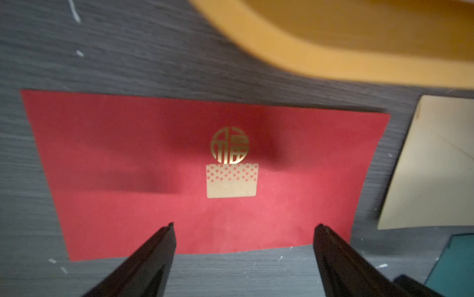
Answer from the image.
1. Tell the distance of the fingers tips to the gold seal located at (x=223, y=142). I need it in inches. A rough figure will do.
2 inches
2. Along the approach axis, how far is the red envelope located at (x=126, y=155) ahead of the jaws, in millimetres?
26 millimetres
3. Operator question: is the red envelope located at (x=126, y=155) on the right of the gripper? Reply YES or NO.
NO
